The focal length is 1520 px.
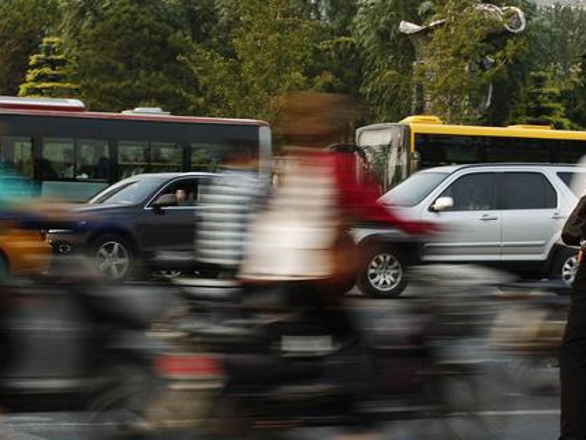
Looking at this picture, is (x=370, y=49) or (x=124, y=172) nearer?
(x=124, y=172)

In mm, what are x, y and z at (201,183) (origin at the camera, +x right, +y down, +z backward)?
(-1218, -484, -20349)

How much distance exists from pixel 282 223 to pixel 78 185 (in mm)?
22623

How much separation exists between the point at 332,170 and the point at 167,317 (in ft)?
3.26

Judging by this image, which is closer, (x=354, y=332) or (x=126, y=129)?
(x=354, y=332)

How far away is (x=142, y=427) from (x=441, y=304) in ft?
4.89

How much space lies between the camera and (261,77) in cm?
3929

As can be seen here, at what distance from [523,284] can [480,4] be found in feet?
103

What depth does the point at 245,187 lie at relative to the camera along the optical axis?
22.8 feet

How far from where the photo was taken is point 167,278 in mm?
7380

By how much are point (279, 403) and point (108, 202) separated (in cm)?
1422

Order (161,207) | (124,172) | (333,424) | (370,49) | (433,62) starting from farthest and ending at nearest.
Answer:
1. (370,49)
2. (433,62)
3. (124,172)
4. (161,207)
5. (333,424)

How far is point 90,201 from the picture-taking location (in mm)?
21235

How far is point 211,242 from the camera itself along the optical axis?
6980 millimetres

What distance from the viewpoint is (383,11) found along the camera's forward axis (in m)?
56.8

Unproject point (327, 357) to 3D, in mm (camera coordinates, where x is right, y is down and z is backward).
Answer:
(152, 608, -6720)

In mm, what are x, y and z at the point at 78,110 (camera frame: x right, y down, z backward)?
(-4090, -2104, -29271)

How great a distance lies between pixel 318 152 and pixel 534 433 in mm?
1988

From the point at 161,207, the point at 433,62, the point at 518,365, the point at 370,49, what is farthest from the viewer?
the point at 370,49

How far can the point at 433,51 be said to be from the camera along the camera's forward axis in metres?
39.3

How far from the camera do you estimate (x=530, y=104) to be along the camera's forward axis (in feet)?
186

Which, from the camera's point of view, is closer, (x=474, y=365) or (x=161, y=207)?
(x=474, y=365)

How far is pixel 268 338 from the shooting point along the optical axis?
21.8ft
